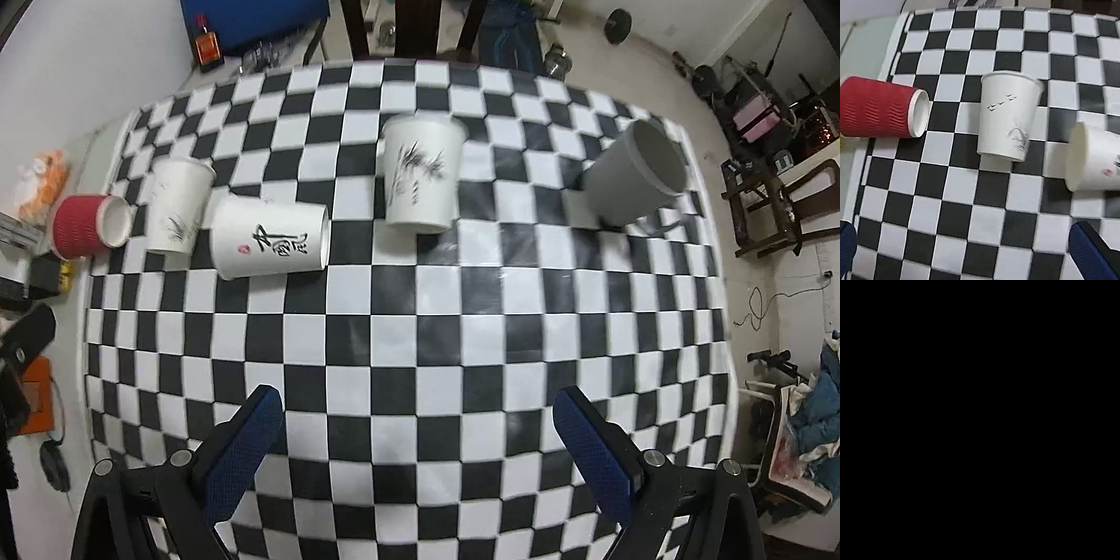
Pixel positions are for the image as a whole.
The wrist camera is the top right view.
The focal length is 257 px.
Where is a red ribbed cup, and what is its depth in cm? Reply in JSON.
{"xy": [876, 114], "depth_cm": 29.2}
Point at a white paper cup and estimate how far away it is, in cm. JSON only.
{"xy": [1007, 115], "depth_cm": 25.9}
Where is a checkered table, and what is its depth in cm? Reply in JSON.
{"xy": [960, 240], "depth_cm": 28.9}
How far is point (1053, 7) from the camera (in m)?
0.747
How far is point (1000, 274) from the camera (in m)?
0.267
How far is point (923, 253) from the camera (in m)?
0.294
